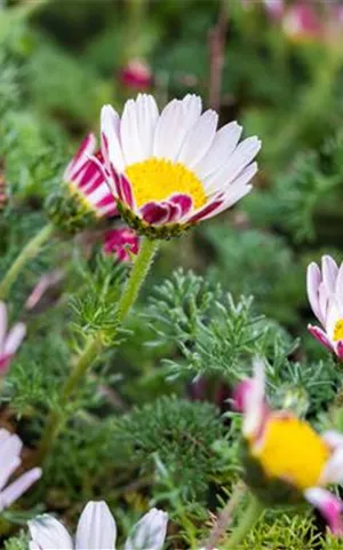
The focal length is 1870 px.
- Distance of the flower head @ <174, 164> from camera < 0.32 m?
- No
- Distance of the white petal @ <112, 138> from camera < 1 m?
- Yes
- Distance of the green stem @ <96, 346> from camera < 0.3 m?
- No
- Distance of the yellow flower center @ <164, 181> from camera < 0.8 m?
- Yes
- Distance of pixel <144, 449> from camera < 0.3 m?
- No
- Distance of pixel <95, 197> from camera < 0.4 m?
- No
